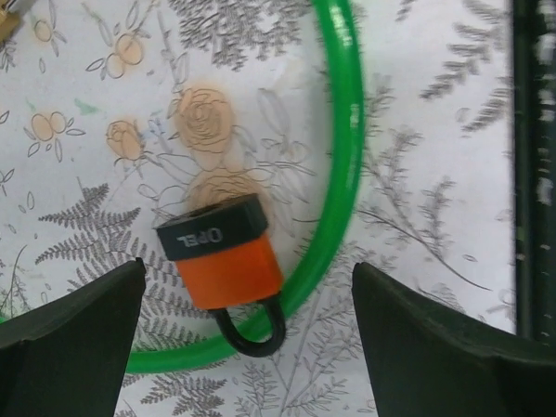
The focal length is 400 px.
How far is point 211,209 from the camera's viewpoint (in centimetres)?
16.9

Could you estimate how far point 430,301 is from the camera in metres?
0.107

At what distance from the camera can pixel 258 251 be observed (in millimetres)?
162

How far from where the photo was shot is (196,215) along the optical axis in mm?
167

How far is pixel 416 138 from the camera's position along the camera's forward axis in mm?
156

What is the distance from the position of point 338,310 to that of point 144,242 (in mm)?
100

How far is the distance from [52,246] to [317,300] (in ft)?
0.470

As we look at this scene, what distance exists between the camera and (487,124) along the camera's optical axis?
150 mm

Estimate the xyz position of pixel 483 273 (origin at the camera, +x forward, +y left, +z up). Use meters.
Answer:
(0.168, -0.084, -0.027)

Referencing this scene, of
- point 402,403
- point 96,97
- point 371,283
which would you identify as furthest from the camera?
point 96,97

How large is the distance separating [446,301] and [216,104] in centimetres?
12.9

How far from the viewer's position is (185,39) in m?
0.159

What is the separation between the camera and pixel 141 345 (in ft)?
0.713

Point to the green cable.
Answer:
[350,130]

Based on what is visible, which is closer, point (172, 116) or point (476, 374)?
point (476, 374)

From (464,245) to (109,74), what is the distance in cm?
16.6

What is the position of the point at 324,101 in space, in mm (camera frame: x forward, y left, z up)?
(157, -18, 41)

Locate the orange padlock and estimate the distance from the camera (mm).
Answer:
(230,270), 162 mm

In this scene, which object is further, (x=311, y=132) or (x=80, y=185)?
(x=80, y=185)
